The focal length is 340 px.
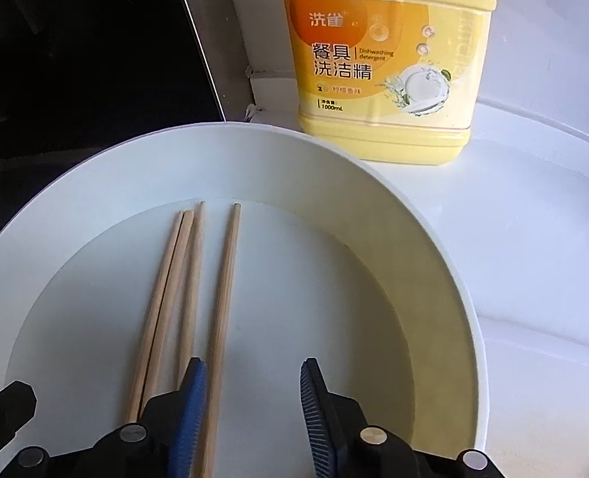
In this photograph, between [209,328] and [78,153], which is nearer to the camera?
[209,328]

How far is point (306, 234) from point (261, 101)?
0.19 m

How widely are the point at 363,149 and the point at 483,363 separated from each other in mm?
196

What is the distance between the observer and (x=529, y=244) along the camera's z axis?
21.7 cm

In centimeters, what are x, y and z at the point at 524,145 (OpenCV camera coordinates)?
(22.8, -10.1, 27.5)

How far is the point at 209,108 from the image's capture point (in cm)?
27.0

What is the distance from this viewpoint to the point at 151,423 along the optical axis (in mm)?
73

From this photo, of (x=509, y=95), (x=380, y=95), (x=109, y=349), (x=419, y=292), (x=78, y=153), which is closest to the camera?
(x=419, y=292)

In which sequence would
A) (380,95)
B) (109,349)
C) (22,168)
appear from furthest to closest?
(22,168)
(380,95)
(109,349)

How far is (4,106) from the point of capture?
11.48 inches

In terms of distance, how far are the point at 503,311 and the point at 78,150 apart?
44.6cm

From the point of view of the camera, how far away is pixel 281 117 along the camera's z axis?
32.7cm

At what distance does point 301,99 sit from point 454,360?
20.3 centimetres

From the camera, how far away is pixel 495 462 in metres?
0.13

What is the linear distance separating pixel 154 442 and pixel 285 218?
0.529 feet

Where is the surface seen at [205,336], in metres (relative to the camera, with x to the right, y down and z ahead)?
(-0.047, 0.051, 0.171)

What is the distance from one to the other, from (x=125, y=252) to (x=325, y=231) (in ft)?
0.43

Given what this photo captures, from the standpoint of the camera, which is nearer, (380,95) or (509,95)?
(380,95)

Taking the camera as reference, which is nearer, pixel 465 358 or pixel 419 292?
pixel 465 358

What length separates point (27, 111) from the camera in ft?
0.98

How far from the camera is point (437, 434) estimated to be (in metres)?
0.11

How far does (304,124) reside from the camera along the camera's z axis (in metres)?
0.26

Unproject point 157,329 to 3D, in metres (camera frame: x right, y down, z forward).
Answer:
(-0.075, 0.048, 0.172)
